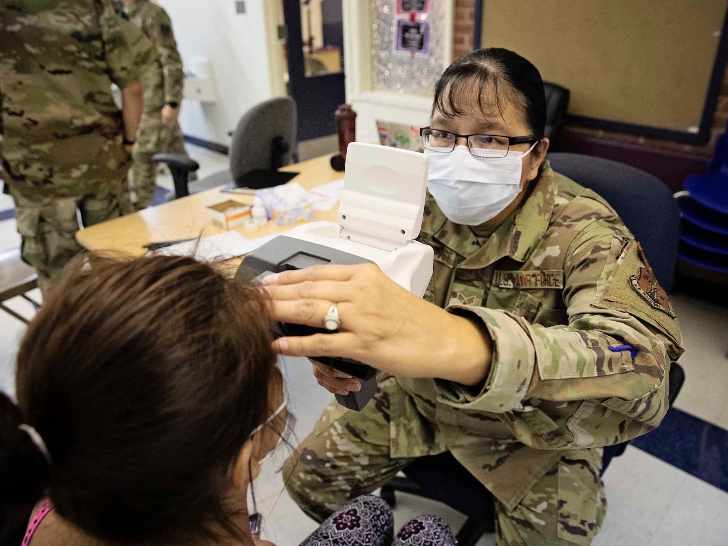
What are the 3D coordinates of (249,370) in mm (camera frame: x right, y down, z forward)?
(-134, 114, 573)

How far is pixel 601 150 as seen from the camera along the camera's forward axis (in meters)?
2.70

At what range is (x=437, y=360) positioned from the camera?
611 millimetres

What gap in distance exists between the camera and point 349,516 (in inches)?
35.5

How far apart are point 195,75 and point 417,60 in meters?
2.81

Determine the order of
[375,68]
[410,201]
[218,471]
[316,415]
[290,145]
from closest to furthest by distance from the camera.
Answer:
1. [218,471]
2. [410,201]
3. [316,415]
4. [290,145]
5. [375,68]

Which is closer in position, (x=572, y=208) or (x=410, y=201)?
(x=410, y=201)

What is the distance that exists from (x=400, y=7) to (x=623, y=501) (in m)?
2.89

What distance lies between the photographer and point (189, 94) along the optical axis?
15.7ft

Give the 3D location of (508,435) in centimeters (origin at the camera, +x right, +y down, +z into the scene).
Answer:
(32, 36, 110)

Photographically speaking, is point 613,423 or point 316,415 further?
point 316,415

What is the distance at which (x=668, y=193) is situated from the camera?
44.5 inches

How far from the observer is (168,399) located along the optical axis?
0.50m

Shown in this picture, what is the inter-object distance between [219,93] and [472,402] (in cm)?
502

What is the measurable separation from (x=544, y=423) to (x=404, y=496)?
3.44 ft

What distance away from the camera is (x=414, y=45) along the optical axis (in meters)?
3.13

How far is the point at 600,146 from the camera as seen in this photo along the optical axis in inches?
107

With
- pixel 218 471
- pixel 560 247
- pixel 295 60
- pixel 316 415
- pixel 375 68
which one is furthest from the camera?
pixel 295 60

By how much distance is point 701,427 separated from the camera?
182 centimetres

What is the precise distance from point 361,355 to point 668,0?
2.61 metres

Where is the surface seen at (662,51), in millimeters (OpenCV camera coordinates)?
(1440, -1068, 2369)

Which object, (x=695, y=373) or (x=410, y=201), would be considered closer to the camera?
(x=410, y=201)

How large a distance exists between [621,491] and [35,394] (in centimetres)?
171
